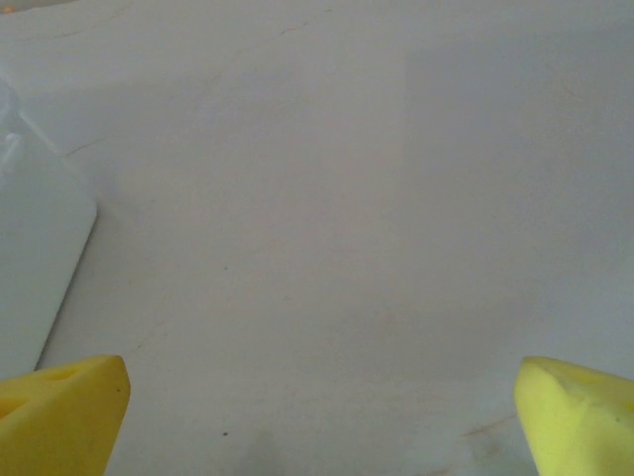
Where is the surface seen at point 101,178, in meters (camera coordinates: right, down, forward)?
(-0.123, -0.034, 0.222)

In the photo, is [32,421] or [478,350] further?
[478,350]

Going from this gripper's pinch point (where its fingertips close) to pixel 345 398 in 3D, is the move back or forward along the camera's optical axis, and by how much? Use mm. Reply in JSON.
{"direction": "forward", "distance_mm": 39}

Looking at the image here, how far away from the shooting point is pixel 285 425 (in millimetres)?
131

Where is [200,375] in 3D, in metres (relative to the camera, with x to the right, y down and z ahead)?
(-0.043, 0.052, 0.147)

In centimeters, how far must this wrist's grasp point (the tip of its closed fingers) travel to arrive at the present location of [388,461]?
5.0

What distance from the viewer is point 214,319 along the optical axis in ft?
0.52

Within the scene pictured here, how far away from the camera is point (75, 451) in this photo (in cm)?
7.6

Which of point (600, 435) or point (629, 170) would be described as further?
point (629, 170)

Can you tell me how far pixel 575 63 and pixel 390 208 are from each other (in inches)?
5.34

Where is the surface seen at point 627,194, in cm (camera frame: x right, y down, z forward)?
(12.8, -1.8, 15.7)

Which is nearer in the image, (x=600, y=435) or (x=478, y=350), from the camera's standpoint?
(x=600, y=435)

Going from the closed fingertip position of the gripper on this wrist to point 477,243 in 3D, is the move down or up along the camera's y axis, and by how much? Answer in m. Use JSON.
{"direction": "up", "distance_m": 0.031}

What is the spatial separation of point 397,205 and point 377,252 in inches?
1.02

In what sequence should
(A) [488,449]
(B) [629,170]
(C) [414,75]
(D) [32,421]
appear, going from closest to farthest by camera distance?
(D) [32,421] < (A) [488,449] < (B) [629,170] < (C) [414,75]

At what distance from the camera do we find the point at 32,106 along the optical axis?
0.28 meters

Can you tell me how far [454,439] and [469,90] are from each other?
171 millimetres

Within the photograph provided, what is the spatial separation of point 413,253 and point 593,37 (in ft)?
0.57

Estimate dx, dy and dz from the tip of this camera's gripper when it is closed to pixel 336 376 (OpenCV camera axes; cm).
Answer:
(0.6, 1.5, 4.3)

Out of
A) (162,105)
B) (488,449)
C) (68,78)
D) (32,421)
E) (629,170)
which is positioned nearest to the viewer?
(32,421)

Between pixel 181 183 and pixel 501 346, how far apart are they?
16.8cm

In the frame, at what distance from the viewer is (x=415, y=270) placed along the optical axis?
0.15 m

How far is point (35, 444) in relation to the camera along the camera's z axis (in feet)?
0.22

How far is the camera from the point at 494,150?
0.18 metres

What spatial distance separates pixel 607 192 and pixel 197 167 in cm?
19.4

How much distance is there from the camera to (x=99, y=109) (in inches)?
10.43

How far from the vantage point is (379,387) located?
13.3 centimetres
